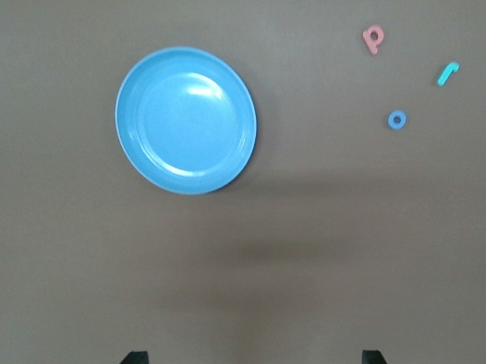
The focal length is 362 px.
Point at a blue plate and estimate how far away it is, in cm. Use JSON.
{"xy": [184, 119], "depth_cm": 51.7}
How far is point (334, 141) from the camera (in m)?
0.53
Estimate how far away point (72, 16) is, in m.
0.48
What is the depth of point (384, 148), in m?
0.53
